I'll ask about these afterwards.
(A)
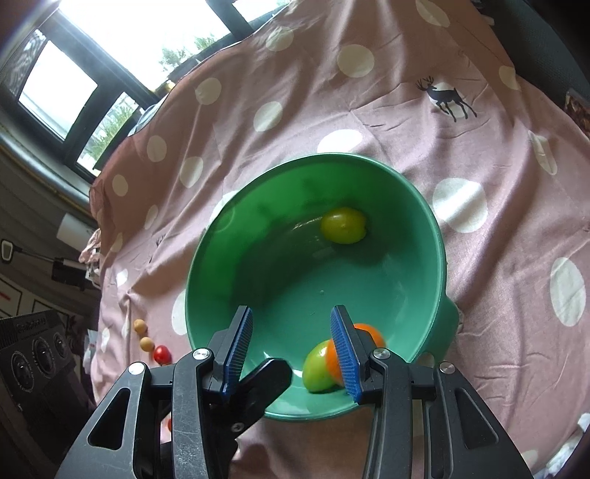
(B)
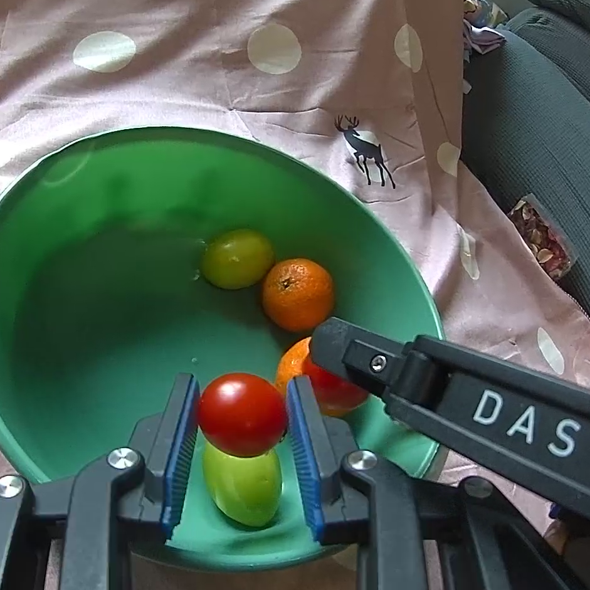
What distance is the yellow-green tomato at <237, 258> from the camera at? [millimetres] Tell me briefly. I'd estimate 216 mm.
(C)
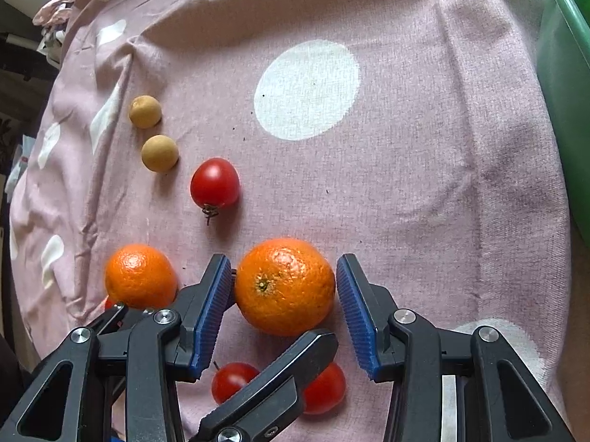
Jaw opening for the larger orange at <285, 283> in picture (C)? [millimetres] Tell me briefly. Best guess: 41 mm.
